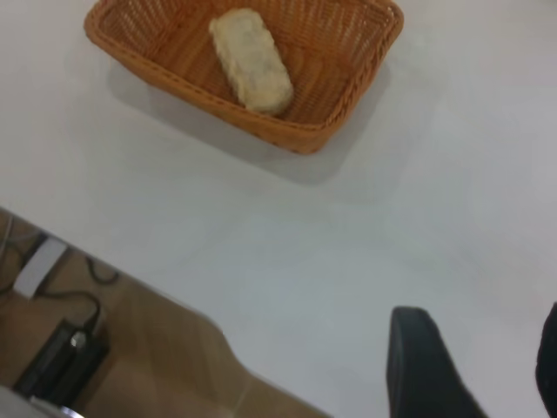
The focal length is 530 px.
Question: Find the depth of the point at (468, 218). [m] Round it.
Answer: 0.56m

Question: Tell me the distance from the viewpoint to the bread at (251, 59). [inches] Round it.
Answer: 22in

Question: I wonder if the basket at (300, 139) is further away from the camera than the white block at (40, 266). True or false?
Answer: false

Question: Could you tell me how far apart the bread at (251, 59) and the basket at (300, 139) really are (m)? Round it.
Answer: 0.13m

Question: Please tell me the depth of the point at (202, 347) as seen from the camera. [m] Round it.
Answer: 1.39m

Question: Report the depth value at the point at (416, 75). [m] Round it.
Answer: 0.63m

